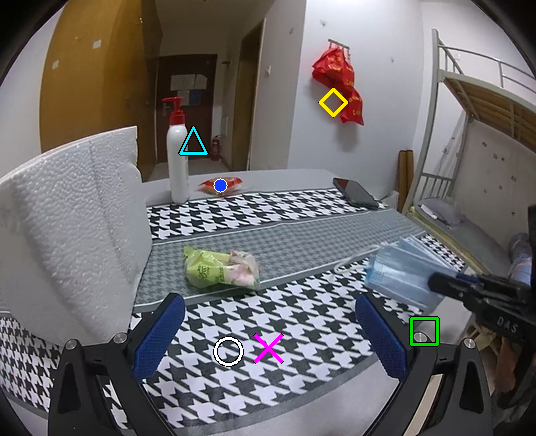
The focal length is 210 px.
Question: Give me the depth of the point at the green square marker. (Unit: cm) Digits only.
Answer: 17

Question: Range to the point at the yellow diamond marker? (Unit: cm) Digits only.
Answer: 125

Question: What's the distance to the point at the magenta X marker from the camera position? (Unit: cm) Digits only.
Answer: 16

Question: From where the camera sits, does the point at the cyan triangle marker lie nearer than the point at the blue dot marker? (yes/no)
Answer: no

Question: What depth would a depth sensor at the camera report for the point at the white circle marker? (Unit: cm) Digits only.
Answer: 15

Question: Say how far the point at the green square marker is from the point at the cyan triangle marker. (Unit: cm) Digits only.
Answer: 396

